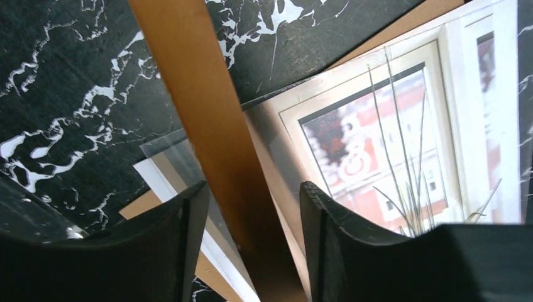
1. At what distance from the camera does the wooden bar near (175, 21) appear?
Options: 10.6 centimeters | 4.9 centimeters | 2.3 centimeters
10.6 centimeters
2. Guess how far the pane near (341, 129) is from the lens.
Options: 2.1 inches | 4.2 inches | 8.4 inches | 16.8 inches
8.4 inches
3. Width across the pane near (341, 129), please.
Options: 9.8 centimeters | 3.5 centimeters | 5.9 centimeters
9.8 centimeters
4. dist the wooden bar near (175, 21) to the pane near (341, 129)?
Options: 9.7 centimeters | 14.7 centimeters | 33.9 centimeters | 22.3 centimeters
14.7 centimeters
